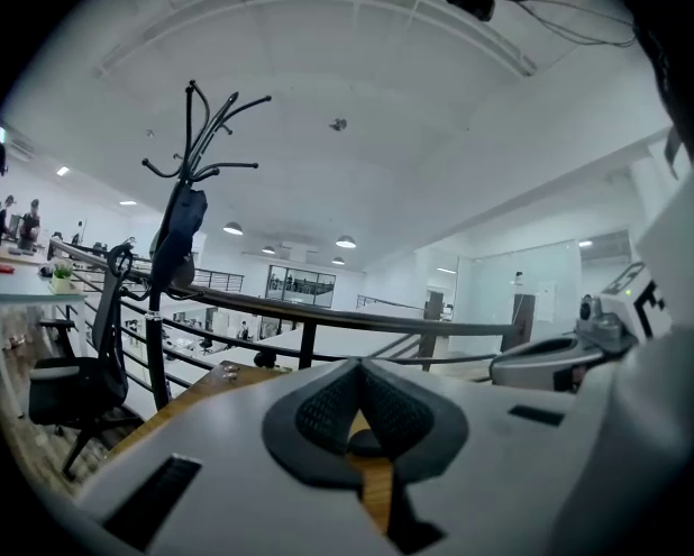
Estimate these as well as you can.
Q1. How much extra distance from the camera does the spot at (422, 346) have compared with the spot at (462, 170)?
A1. 0.58 m

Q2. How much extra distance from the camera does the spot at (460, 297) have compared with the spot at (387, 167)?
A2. 0.79 m

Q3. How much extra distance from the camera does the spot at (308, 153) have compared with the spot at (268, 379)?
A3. 2.14 m

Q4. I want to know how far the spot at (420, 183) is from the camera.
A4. 2.87 m

